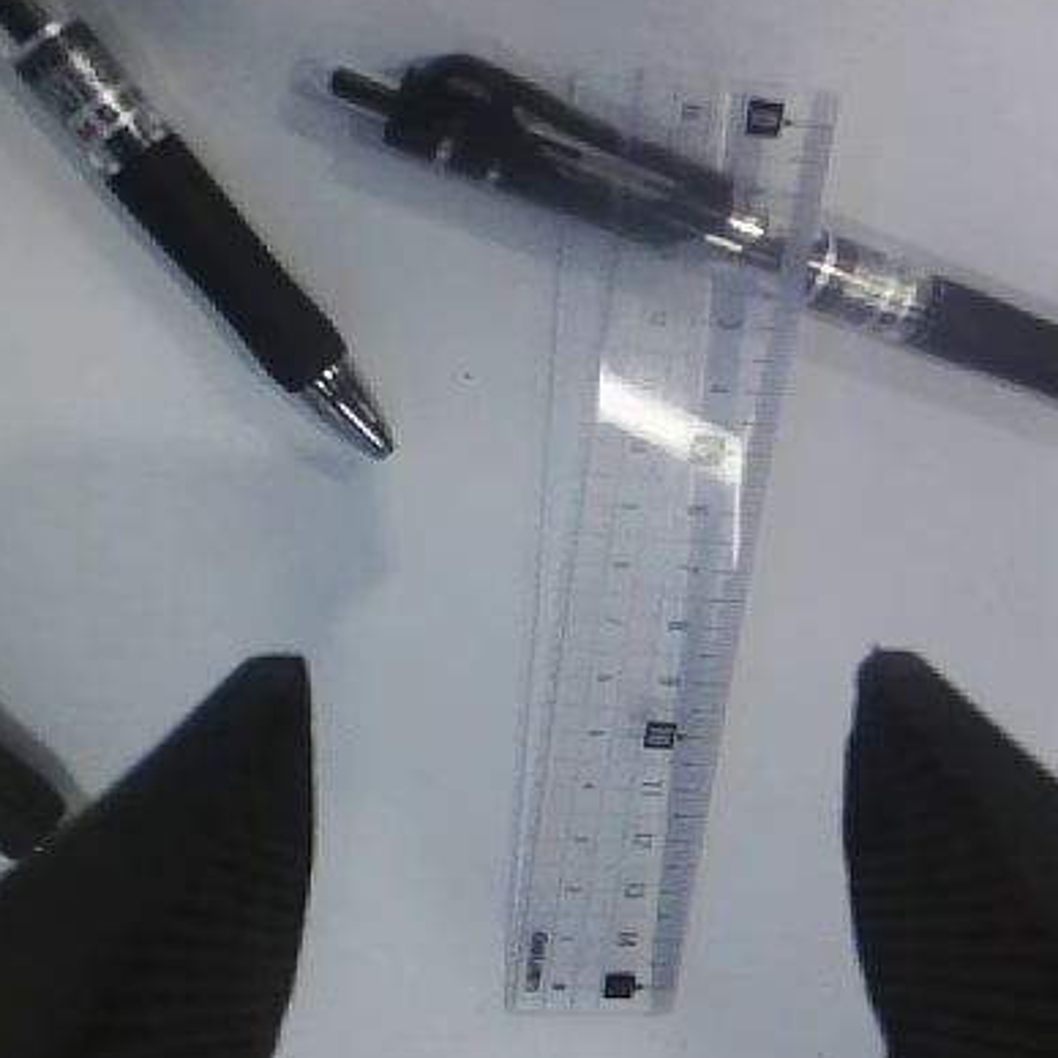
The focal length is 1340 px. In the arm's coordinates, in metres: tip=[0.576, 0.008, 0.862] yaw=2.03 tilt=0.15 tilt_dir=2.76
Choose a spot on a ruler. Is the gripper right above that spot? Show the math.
Ruler: pixel (672, 609)
Spot straight below the gripper: (509, 450)
Offset right in the image ~ 0.027 m
Offset up in the image ~ -0.027 m
Image right, in the arm's axes = (cos(yaw), sin(yaw)) = (cos(2.03), sin(2.03)) = (-0.443, 0.896)
Image up, in the arm's axes = (-sin(yaw), cos(yaw)) = (-0.896, -0.443)
Move = offset right * image right + offset up * image up = 0.027 * (-0.443, 0.896) + (-0.027) * (-0.896, -0.443) = (0.012, 0.036) m
New position = tip + move = (0.576, 0.008) + (0.012, 0.036) = (0.588, 0.044) m
Distance to move = sqrt(0.012**2 + 0.036**2) = 0.038 m
Lined up (within 0.02 m)? 0.038 >= 0.02, so no
